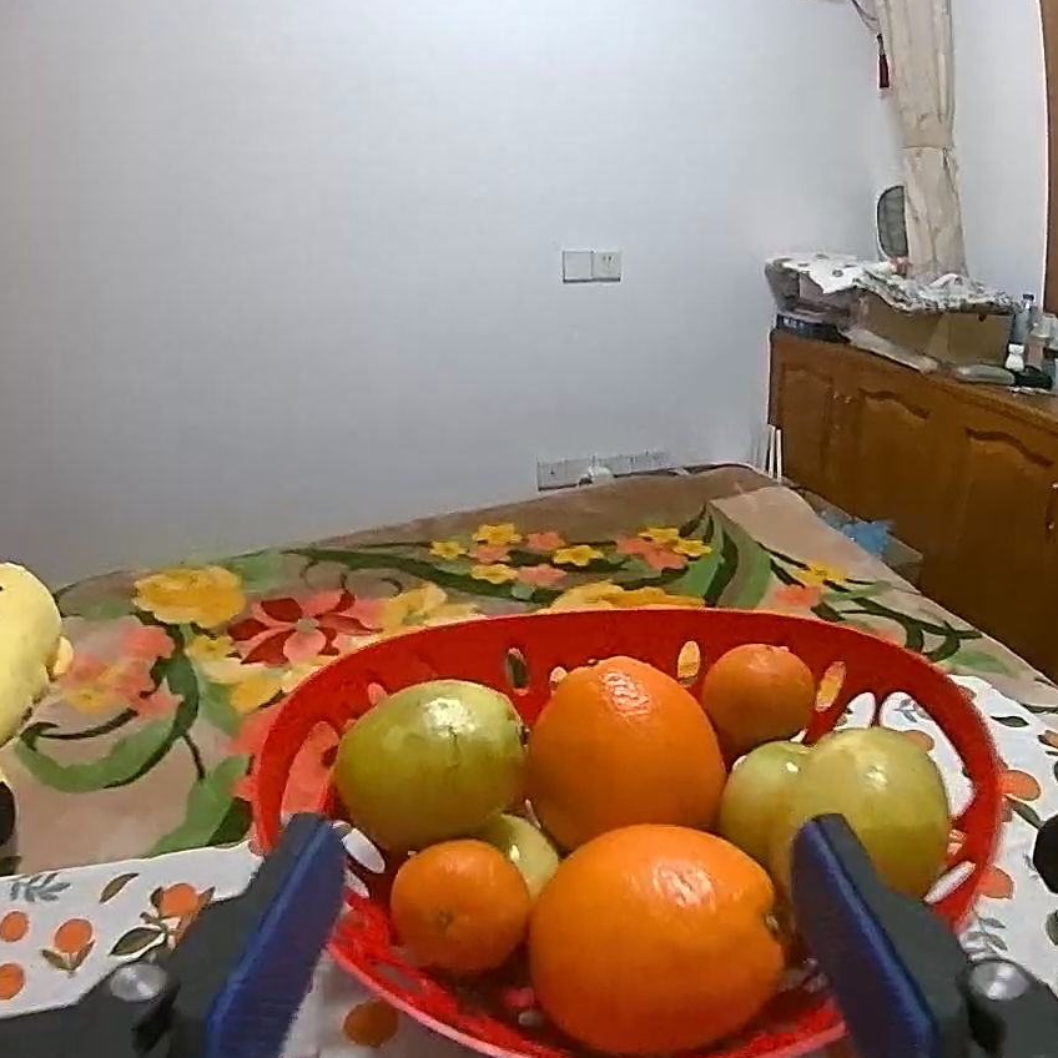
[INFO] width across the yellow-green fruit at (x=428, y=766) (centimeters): 6.7
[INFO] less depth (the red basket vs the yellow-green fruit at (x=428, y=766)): yellow-green fruit
